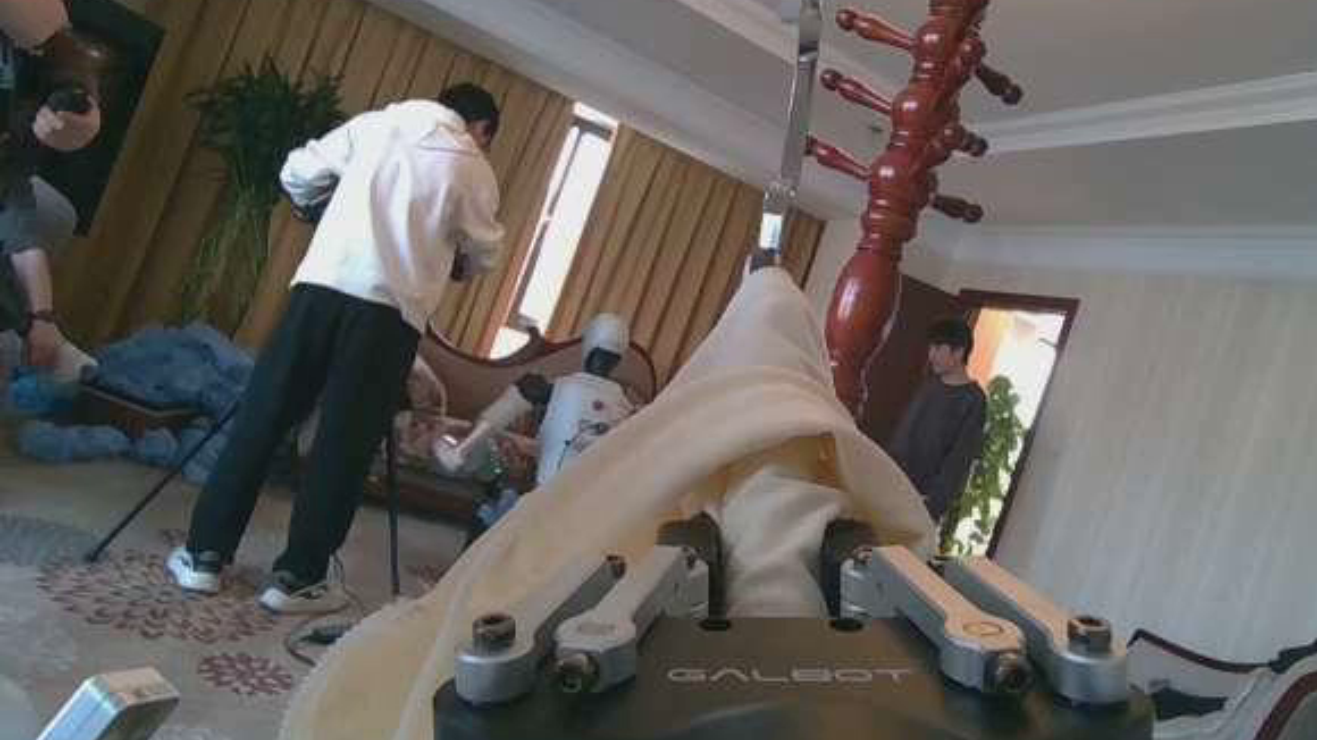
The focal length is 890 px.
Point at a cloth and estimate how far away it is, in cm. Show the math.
Pixel: (412, 187)
Edge pixels: (381, 111), (405, 319)
Span in the image = √((405 − 381)² + (319 − 111)²) = 209 px
Real span ≈ 61.2 cm
Distance from the camera = focal length × real span ÷ span in the image = 890 × 61.2 ÷ 209 = 260.6 cm
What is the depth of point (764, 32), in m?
3.904
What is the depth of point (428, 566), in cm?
332.1
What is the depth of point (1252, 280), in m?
3.983
